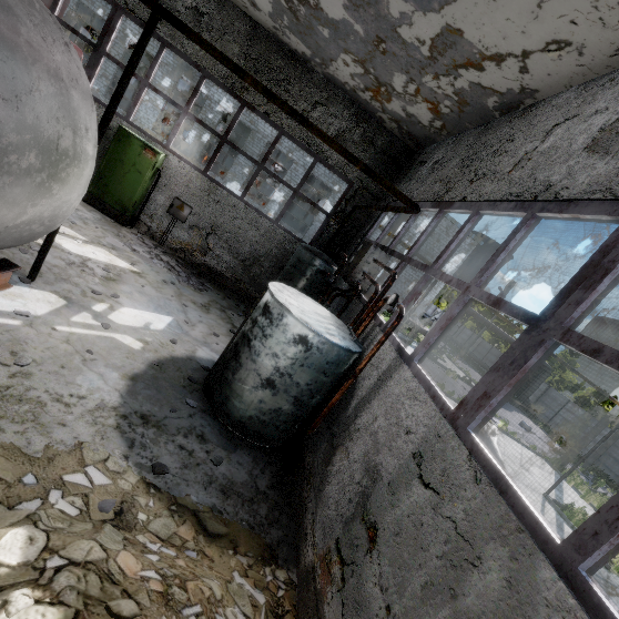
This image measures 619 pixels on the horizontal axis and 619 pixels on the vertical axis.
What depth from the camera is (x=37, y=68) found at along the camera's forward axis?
368 cm

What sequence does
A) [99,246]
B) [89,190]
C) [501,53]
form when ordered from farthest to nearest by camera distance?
[89,190]
[99,246]
[501,53]

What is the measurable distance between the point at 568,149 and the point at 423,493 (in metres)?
4.23

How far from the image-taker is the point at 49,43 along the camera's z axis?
398 centimetres

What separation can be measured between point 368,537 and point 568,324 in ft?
8.81

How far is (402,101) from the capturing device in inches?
343

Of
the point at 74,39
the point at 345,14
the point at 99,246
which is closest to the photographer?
the point at 345,14

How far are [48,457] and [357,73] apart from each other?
32.3 ft

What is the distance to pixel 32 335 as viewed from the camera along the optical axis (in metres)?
4.80

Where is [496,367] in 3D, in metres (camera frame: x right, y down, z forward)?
(1.76, 0.55, 3.36)

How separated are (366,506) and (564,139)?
4960 mm

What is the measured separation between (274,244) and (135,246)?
4.14m

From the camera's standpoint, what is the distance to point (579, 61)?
460 centimetres

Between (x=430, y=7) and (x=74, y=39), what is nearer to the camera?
(x=430, y=7)

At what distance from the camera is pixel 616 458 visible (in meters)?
31.0

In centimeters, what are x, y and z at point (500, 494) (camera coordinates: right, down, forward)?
(141, 137, 262)

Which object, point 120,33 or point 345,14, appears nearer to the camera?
point 345,14

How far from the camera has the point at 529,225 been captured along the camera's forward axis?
4.24m

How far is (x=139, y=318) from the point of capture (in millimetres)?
6834

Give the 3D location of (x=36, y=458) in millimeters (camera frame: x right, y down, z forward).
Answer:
(-2699, 1473, 3427)

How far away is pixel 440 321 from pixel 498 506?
8.06 feet

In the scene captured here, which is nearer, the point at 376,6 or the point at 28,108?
the point at 28,108

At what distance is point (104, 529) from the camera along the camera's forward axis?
303cm
